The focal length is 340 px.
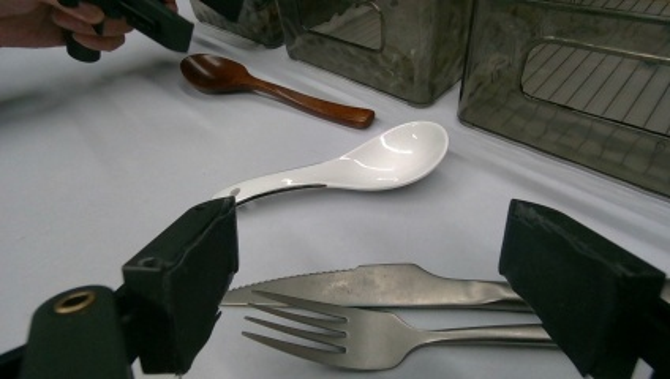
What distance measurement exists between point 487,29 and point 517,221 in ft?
0.410

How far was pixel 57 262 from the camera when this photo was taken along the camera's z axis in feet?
0.595

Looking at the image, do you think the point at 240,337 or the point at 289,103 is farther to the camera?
the point at 289,103

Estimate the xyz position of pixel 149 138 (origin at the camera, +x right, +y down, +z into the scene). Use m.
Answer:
(-0.136, -0.038, 0.250)

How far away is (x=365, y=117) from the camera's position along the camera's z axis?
0.719 feet

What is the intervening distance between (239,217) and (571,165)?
0.588 ft

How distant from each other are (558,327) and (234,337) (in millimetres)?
116

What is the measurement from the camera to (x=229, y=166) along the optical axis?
0.216 m

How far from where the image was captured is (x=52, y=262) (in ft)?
0.596

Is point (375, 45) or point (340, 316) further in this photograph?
point (375, 45)

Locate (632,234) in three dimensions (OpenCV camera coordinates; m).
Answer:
(0.131, 0.020, 0.149)

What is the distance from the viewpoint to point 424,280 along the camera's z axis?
14.5 centimetres

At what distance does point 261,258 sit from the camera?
16.6 centimetres

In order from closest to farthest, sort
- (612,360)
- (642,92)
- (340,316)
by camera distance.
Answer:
(612,360), (340,316), (642,92)

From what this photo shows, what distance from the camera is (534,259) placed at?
0.081 m

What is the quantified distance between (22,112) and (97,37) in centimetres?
9.9

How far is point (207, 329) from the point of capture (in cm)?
7.6

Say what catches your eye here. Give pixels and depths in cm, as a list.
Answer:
- knife (380,286): 14.7 cm
- fork (372,335): 13.3 cm
